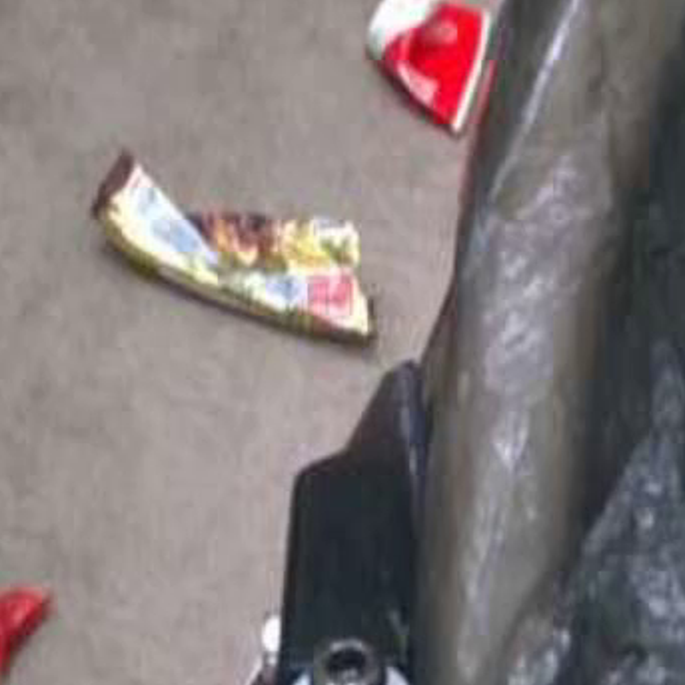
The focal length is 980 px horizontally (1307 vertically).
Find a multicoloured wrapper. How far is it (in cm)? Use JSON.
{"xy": [284, 272], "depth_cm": 66.7}
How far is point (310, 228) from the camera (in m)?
0.689
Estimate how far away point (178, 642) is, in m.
0.513
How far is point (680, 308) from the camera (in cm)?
12.5
